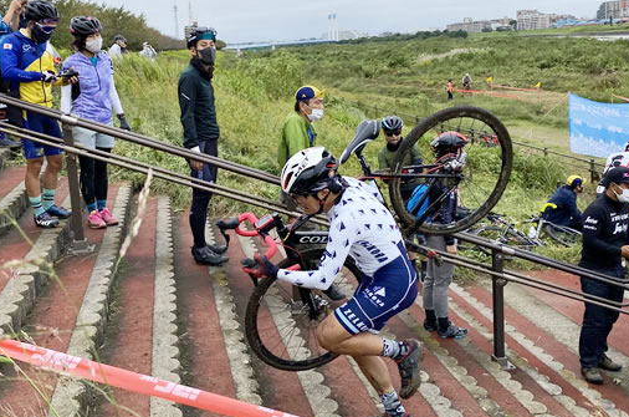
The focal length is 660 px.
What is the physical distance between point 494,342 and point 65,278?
357cm

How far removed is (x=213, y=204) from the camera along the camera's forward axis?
835cm

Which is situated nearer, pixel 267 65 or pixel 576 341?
pixel 576 341

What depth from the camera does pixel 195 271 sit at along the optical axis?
586 centimetres

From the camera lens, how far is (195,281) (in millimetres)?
5648

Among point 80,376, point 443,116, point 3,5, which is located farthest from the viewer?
point 3,5

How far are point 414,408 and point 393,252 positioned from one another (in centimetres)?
129

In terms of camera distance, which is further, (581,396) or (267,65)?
(267,65)

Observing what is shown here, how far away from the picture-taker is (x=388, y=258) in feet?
12.8

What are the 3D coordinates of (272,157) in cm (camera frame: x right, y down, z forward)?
(-71, -87, 1112)

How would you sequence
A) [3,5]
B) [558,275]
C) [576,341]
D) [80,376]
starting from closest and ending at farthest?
[80,376], [576,341], [558,275], [3,5]

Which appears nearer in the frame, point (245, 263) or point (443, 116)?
point (245, 263)

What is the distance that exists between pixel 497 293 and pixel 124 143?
6167 mm

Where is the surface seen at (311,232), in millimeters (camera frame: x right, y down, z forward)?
(-26, 160, 4538)

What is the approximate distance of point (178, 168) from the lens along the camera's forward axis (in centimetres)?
919

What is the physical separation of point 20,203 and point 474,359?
441cm

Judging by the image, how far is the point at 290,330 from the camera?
465 cm

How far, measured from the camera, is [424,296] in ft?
20.5

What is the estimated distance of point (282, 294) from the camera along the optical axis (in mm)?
4648

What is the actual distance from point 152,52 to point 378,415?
58.0 ft

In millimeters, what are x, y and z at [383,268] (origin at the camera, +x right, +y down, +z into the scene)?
(401, 349, 3956)

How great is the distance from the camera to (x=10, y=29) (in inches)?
272

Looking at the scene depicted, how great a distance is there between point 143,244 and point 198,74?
71.5 inches
